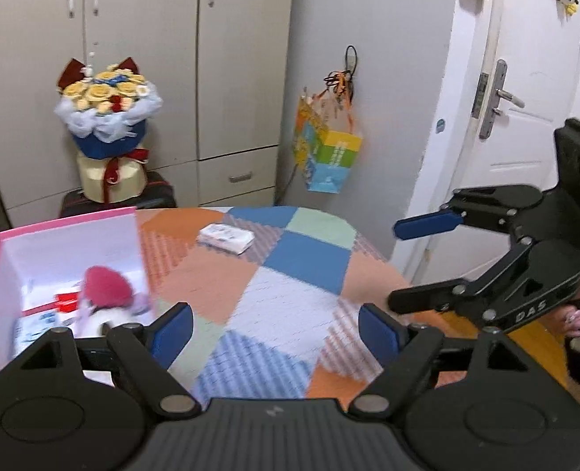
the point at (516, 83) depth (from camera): 0.700 meters
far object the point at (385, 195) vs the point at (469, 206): the point at (385, 195)
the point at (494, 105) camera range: 0.685 meters
